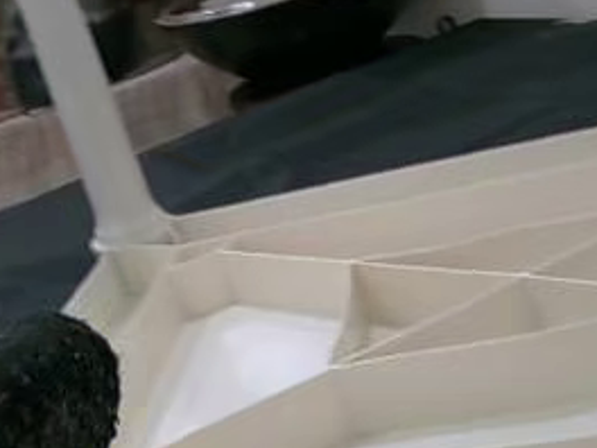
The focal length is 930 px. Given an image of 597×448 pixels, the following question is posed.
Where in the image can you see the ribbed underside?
(509,399)

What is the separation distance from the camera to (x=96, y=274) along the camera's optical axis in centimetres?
56.2

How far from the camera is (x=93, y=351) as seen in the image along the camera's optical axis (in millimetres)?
98

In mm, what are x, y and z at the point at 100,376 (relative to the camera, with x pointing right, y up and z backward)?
(-21, -16, -99)

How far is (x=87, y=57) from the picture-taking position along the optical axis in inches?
22.18

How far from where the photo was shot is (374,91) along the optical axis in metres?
0.88

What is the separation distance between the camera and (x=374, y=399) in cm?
33.1

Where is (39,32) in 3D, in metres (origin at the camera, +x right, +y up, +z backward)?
(-0.152, 0.113, -0.555)

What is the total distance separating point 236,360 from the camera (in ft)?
1.43

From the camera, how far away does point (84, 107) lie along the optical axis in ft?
1.86

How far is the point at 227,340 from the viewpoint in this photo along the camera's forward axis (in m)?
0.46
